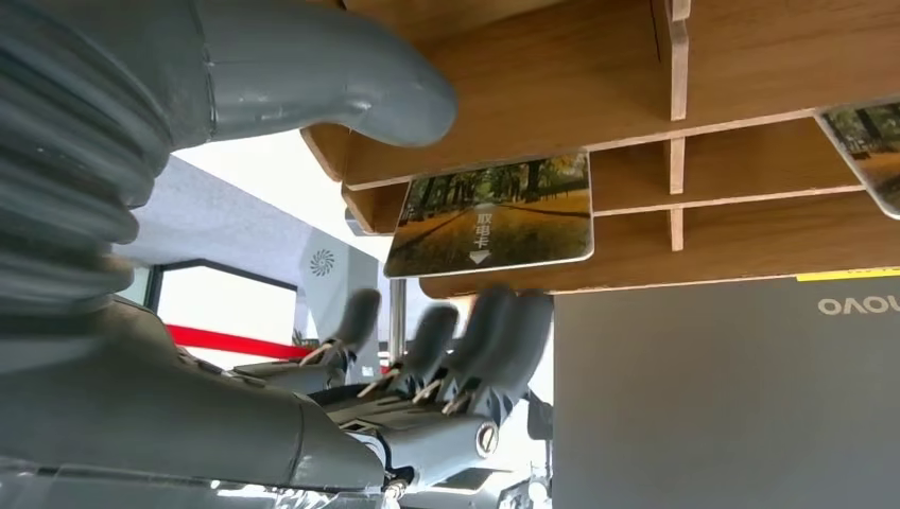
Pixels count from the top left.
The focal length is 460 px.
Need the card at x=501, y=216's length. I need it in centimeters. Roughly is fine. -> 5 cm end to end.
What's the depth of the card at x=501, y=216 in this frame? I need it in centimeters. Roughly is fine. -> Somewhere near 12 cm.
